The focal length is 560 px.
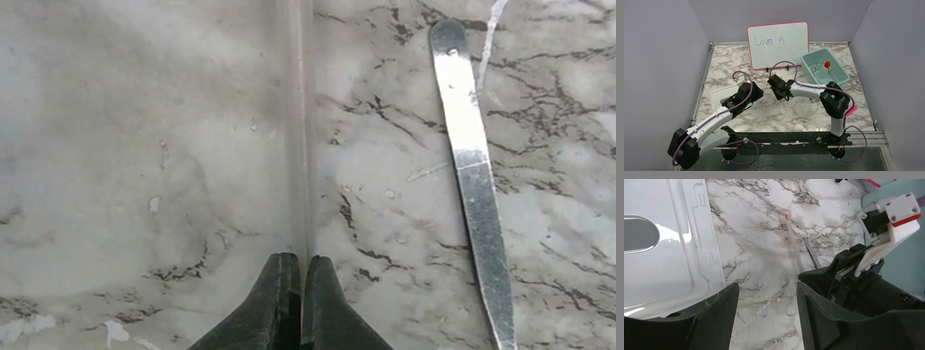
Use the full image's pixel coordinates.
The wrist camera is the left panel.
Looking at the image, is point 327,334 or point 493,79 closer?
point 327,334

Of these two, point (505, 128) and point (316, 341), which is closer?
point (316, 341)

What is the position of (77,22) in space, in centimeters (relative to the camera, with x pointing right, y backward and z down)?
(-5.6, -14.0, -3.7)

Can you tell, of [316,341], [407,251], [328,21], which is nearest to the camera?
[316,341]

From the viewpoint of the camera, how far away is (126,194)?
0.154 m

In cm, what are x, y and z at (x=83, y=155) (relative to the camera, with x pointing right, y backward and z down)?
(-5.9, -15.1, -0.5)

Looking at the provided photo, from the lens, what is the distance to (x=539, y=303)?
16.6cm

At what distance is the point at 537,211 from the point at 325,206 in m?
0.060

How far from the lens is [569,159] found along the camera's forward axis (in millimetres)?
152

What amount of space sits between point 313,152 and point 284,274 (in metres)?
0.039

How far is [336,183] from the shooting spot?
0.154 m

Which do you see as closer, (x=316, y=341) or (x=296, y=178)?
(x=316, y=341)

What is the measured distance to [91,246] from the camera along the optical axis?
0.159m

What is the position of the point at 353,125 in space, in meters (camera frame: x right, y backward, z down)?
(0.012, -0.149, -0.013)

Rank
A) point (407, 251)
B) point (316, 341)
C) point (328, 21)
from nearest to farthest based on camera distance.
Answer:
point (316, 341), point (328, 21), point (407, 251)

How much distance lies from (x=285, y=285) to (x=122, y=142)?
0.063m

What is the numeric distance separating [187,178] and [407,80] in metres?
0.064

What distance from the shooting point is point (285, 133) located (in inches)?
5.86

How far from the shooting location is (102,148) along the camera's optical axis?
5.90 inches

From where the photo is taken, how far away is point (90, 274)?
162 millimetres

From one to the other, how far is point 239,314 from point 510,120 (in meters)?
0.091

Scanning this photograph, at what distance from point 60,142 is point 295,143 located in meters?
0.062

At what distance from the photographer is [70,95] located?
0.146 m
